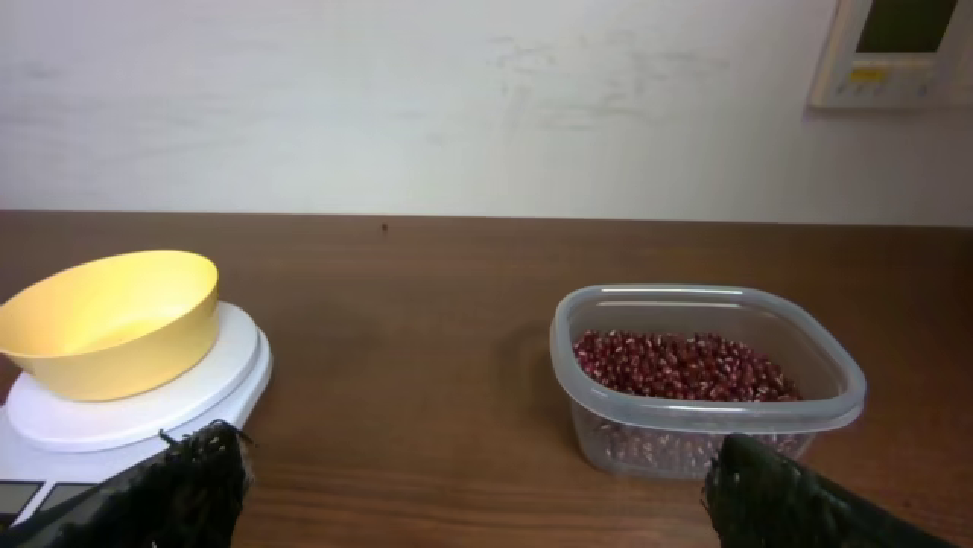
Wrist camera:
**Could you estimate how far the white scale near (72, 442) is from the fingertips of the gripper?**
It measures 11.6 in.

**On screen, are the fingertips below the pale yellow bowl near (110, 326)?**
Yes.

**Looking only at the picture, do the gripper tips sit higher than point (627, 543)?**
Yes.

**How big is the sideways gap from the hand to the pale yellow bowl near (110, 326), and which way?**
Roughly 10.4 in left.

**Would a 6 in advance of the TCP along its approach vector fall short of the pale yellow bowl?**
Yes.

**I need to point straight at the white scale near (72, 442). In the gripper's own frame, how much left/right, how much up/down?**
Move the gripper 9.0 in left and 5.0 in down.

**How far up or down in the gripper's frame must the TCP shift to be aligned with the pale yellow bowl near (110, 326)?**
It's 4.2 in down in the gripper's frame.

